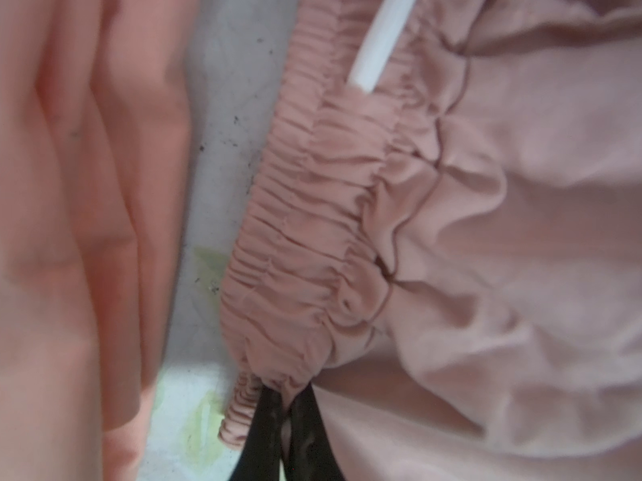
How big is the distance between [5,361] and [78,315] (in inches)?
0.94

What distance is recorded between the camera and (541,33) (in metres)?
0.07

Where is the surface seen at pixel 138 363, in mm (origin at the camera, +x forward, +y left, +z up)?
(85, 61, -39)

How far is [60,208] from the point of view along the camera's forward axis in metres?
0.05

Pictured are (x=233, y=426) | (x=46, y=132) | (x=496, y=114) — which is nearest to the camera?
(x=46, y=132)

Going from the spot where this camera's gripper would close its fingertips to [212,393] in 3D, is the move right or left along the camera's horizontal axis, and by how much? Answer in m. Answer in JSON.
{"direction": "left", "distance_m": 0.031}

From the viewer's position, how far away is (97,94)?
0.06 metres

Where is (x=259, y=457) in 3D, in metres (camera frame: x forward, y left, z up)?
(0.059, 0.014, -0.044)

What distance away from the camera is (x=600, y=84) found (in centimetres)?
6.8

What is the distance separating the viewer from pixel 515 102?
0.221ft

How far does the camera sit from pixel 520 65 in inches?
2.60

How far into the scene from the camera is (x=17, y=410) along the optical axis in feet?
0.21

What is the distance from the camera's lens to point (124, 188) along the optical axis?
0.07 meters

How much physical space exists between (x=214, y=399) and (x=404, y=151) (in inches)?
4.31

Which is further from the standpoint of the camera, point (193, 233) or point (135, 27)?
point (193, 233)

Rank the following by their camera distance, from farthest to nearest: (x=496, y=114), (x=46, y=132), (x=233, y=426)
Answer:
(x=233, y=426) > (x=496, y=114) > (x=46, y=132)

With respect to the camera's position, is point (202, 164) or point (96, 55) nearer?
point (96, 55)

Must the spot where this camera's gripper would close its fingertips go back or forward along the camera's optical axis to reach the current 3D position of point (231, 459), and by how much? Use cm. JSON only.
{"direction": "forward", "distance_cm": 2.1}

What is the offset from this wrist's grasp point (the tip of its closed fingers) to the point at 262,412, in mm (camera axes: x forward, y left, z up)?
(-22, 3, 5)

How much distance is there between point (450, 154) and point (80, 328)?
99 mm

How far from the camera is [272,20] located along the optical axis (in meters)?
0.07

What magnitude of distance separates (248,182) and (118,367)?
68 mm

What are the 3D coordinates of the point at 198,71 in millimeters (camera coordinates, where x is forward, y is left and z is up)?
(75, 37, 47)

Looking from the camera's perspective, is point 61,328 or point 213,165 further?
point 213,165

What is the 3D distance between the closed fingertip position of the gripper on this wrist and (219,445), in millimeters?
49
